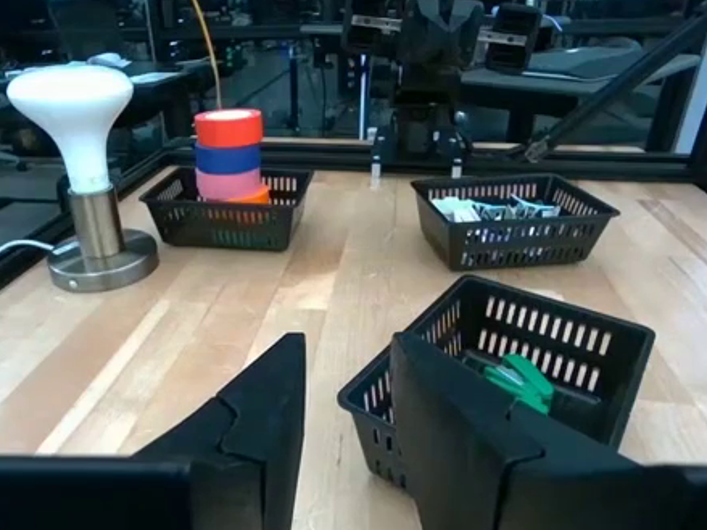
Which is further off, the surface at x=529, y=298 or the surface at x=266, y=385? the surface at x=529, y=298
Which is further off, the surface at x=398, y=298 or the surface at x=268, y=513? the surface at x=398, y=298
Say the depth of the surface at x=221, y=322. around 397 mm
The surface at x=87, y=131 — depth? around 398 mm
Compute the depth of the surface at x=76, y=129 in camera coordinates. around 391 mm
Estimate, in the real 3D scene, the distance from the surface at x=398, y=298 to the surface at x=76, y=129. around 293 mm
